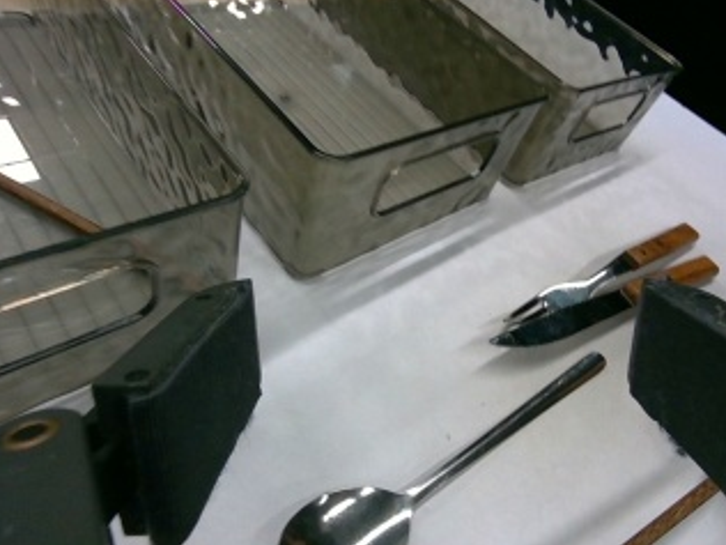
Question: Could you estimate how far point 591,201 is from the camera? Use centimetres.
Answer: It's roughly 34.3 cm from the lens.

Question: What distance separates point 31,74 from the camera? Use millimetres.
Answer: That's 290 mm.

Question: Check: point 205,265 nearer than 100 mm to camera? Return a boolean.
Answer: False

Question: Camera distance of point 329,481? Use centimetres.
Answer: Around 18.7 cm.

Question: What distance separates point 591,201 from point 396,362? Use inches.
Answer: Somewhere around 8.3 in.

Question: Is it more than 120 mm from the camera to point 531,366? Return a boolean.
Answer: True

